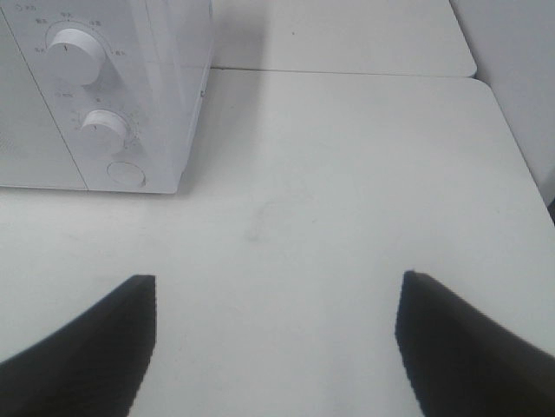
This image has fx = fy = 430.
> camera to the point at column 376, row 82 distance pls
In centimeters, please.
roughly 60.2 centimeters
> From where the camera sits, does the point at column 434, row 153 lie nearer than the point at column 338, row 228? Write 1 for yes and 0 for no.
0
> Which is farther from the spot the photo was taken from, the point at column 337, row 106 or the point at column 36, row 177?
the point at column 337, row 106
